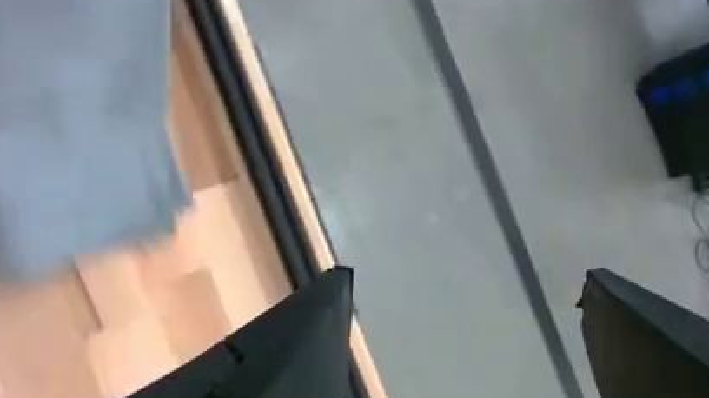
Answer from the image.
<question>Depth estimate for pixel (351, 115), please. Give it in centimeters. Number only.</question>
<answer>156</answer>
<question>I'm trying to tell which is farther from the camera, pixel (539, 58) or pixel (99, 117).</question>
<answer>pixel (539, 58)</answer>
<question>How much more distant than pixel (325, 157) is pixel (588, 75) (centimeters)? Number only.</question>
<answer>74</answer>
<question>So how far is pixel (605, 101) from pixel (588, 75) (centimeters)? Number only.</question>
<answer>13</answer>
<question>Say the depth of pixel (591, 44). Give it in centimeters. Number only.</question>
<answer>227</answer>
